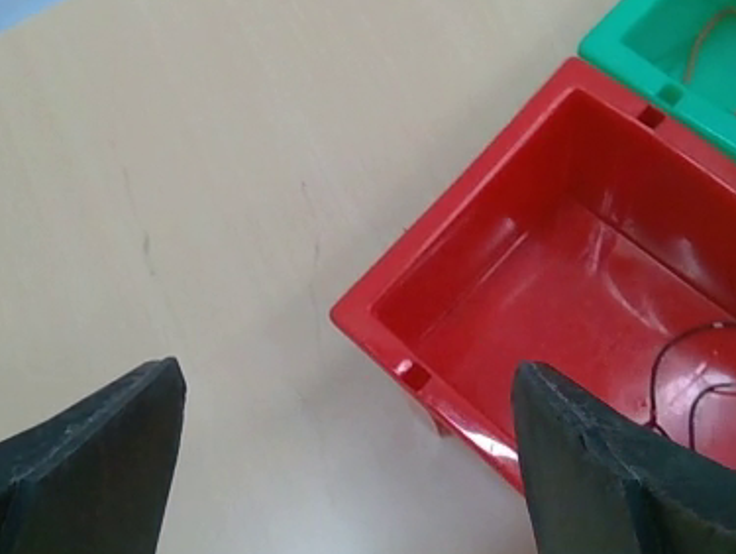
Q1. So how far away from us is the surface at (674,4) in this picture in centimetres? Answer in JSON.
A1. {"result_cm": 27.4}

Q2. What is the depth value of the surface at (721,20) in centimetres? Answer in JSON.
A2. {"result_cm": 33.4}

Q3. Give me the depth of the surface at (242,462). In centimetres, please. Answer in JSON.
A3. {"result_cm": 31.1}

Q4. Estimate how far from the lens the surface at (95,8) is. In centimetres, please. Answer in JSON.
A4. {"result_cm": 40.3}

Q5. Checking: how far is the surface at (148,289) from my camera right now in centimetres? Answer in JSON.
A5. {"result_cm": 34.4}

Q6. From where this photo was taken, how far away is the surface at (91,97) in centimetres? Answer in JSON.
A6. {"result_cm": 38.5}

